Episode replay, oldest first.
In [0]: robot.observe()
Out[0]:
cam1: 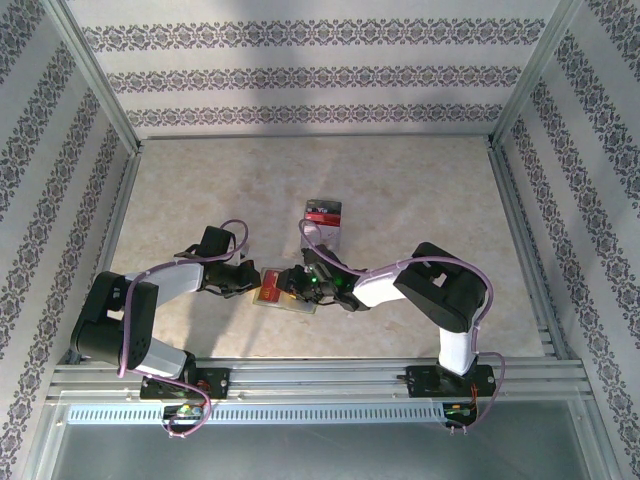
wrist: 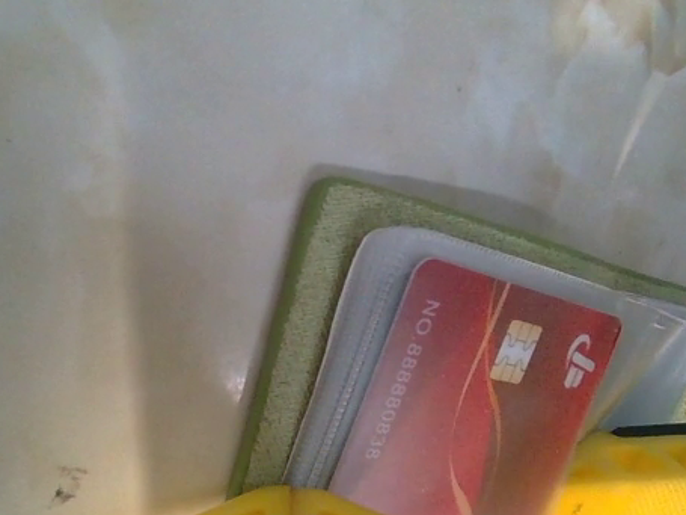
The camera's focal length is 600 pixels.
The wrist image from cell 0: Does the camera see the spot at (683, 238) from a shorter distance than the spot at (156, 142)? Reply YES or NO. NO
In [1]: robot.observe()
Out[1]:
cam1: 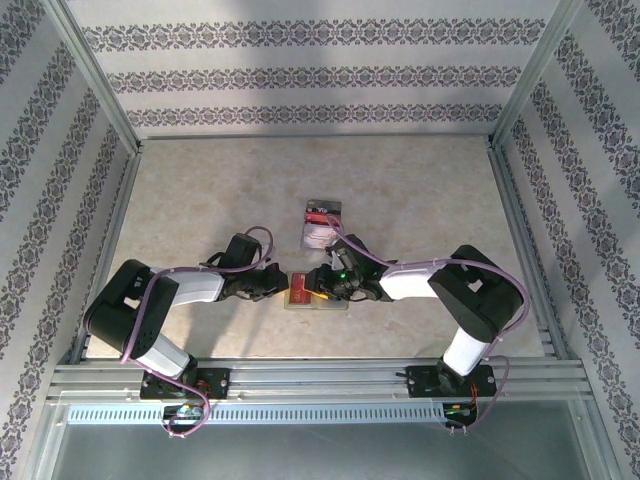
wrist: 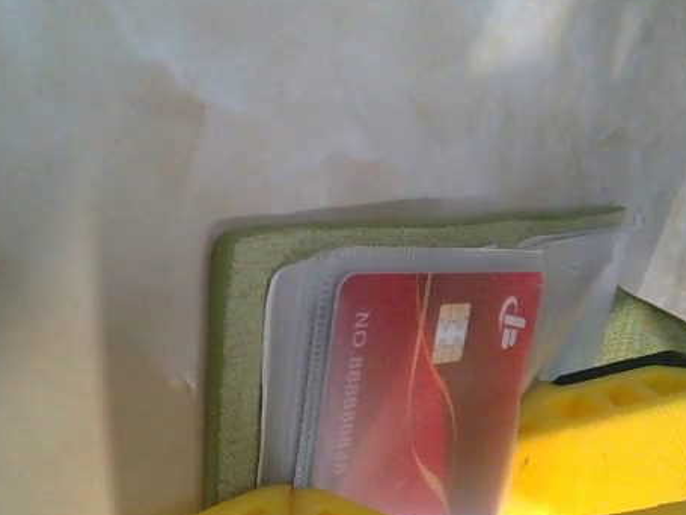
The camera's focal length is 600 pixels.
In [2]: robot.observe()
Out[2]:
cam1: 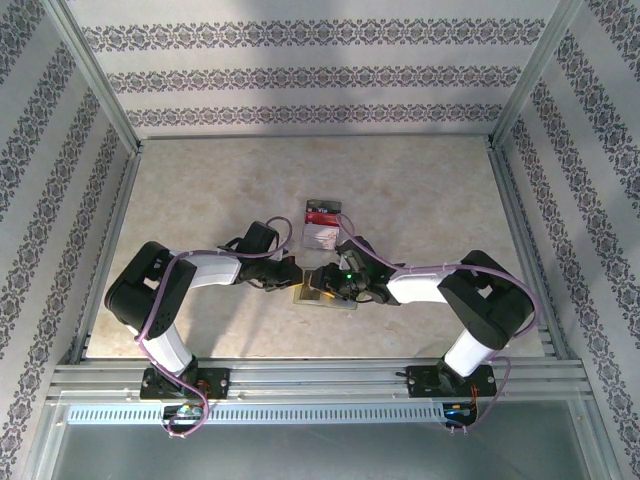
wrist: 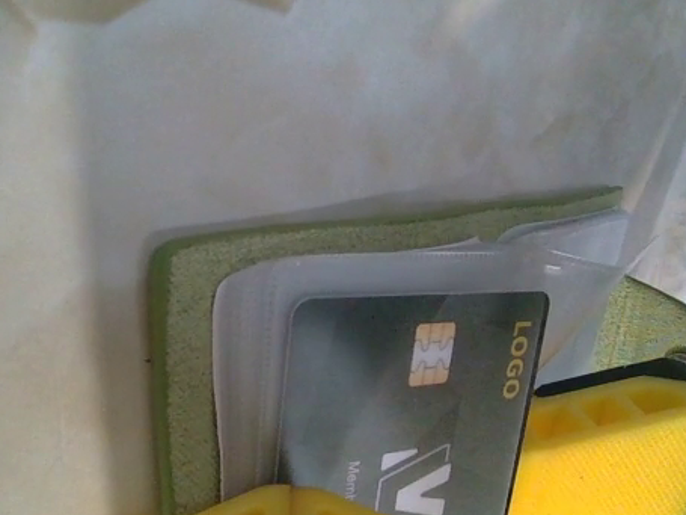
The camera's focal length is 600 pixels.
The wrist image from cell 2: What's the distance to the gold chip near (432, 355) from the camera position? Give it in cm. 10
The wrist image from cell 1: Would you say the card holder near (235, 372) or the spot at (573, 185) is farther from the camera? spot at (573, 185)
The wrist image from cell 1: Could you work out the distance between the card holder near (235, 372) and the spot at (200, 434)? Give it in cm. 1
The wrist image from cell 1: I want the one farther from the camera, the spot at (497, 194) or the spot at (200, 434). spot at (497, 194)
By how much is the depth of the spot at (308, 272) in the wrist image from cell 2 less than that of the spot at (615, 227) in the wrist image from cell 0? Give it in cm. 5
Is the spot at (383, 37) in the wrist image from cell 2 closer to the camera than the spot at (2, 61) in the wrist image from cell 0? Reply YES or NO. NO
